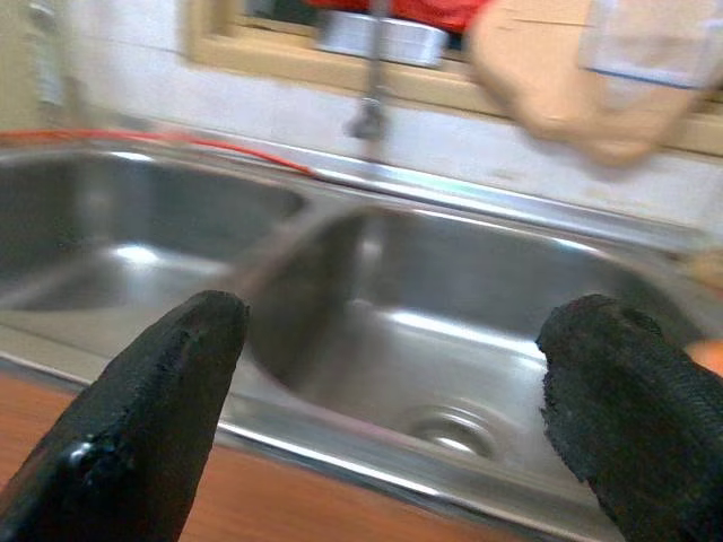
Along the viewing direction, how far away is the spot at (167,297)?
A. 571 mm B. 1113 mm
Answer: A.
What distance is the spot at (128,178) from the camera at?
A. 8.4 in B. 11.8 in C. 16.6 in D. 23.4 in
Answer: D.
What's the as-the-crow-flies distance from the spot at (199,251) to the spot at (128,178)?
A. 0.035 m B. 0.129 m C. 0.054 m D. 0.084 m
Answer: B.
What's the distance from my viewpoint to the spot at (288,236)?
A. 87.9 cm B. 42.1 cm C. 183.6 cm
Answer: B.
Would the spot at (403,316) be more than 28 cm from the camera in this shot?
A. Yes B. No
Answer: A.
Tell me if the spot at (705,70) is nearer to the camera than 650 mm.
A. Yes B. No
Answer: A.
